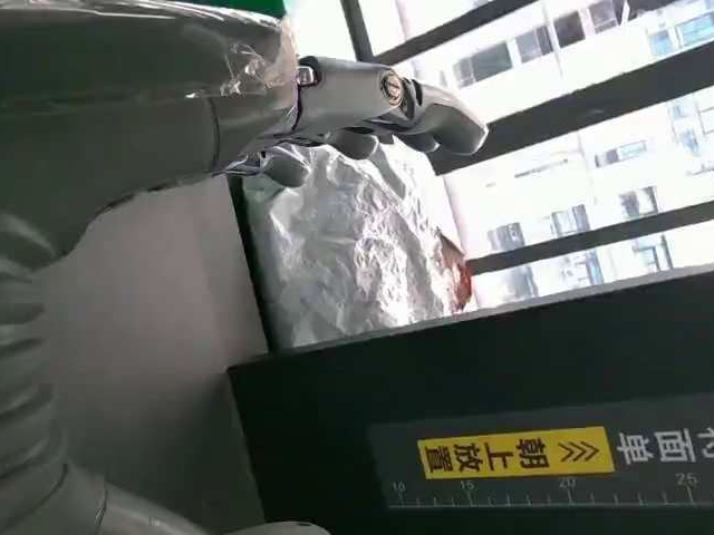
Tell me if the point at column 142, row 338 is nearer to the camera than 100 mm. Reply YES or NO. NO.
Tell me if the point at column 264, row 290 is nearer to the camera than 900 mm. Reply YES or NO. YES.
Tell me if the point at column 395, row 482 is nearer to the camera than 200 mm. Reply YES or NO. NO.
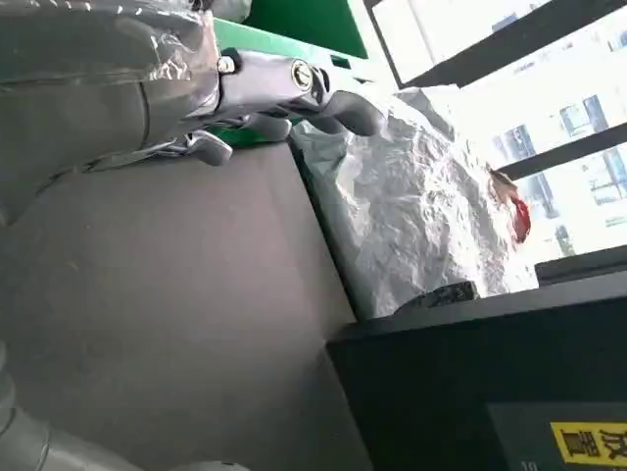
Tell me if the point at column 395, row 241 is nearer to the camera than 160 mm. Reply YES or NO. NO.
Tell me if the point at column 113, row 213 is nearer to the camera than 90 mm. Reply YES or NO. NO.
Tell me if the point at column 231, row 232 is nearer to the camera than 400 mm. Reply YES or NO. YES.
